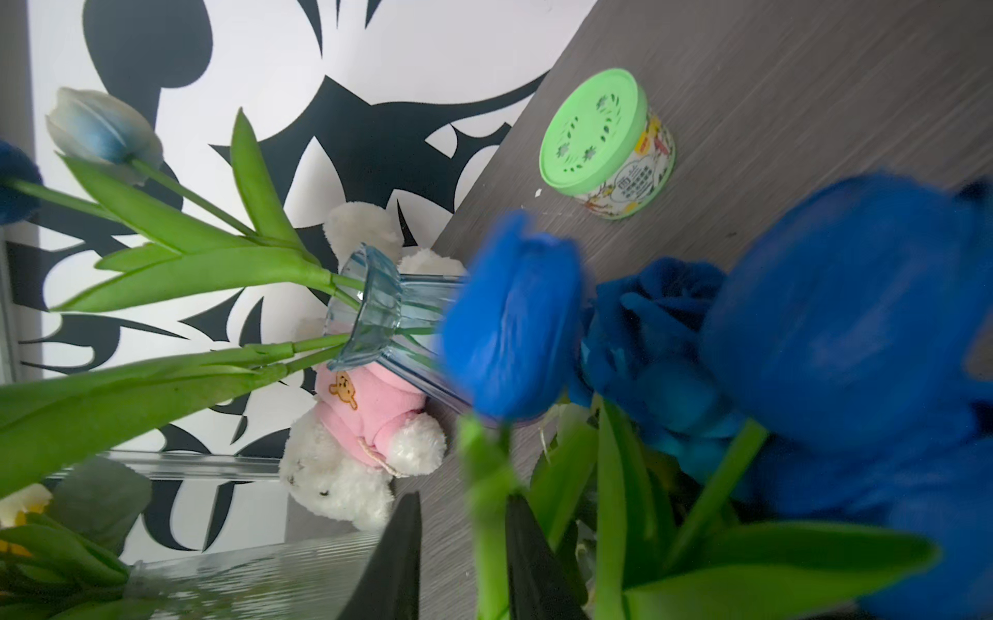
Query: how far left right up down to get on the dark-blue tulip located at (x=846, y=315)
Give it in inches. Tell me briefly.
Result: Adjust 2.2 inches right and 2.5 inches up.
